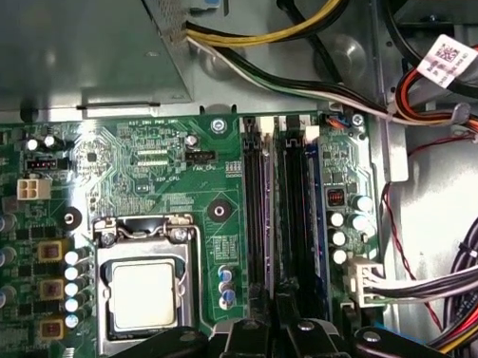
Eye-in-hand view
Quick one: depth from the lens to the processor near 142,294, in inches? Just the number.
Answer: 7.1
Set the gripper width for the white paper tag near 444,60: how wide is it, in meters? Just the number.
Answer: 0.013
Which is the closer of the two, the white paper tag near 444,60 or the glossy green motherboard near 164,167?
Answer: white paper tag
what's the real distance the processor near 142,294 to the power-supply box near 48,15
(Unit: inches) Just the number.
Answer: 5.3
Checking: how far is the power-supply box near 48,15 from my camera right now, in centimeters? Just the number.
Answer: 9.7
